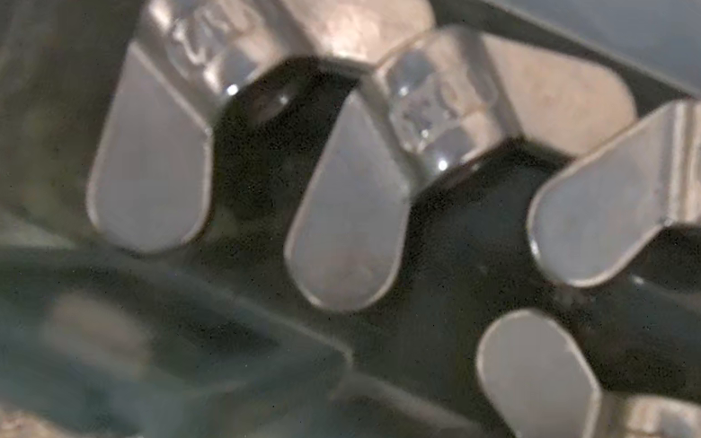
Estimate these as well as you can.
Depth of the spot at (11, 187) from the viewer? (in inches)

4.6

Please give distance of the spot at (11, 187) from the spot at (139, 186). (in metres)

0.038

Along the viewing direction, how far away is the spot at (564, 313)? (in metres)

0.088

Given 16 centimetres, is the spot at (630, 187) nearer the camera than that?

Yep

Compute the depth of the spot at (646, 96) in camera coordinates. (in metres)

0.088

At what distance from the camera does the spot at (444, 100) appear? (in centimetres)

8.0

